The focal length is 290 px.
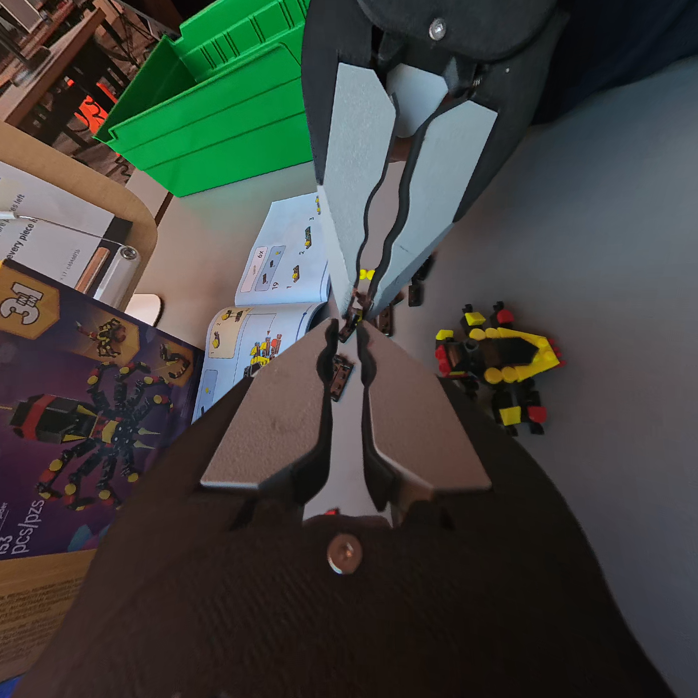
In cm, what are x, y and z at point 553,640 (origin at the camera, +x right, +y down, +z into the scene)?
(2.9, 4.1, 4.1)

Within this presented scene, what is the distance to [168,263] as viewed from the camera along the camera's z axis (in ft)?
1.208

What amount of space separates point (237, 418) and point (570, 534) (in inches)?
3.09

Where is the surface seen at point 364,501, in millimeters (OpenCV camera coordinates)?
(9, 90, 173)

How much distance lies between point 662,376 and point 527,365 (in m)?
0.064

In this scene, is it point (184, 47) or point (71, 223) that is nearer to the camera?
point (71, 223)

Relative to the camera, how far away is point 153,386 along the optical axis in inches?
8.72

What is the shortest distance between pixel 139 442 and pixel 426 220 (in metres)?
0.235

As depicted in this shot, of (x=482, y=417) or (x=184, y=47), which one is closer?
(x=482, y=417)

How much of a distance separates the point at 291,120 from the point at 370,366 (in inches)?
12.00

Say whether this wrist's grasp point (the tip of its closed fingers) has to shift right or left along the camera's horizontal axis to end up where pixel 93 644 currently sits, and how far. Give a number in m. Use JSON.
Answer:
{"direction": "left", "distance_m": 0.035}

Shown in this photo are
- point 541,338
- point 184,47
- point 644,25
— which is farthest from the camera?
point 184,47

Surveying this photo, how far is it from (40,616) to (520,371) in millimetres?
280

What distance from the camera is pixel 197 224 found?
37.8cm

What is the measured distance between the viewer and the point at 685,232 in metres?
0.162

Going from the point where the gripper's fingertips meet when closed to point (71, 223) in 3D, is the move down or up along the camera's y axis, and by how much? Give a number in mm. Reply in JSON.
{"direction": "up", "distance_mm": 94}

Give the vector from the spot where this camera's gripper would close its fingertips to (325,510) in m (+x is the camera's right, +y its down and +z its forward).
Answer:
(-0.014, 0.114, 0.027)

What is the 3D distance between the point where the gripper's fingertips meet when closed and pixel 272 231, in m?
0.207

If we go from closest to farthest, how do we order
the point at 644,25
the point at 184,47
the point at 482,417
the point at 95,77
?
the point at 482,417, the point at 644,25, the point at 184,47, the point at 95,77

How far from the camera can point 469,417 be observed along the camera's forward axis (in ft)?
0.265

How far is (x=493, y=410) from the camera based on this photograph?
15.4 cm

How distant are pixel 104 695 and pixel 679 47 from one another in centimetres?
37.6

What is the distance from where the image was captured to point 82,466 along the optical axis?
177 mm

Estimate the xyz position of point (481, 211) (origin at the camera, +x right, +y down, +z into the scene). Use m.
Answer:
(0.099, -0.103, 0.219)

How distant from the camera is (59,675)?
0.041 meters

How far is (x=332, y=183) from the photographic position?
0.123m

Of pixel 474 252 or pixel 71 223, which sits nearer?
pixel 474 252
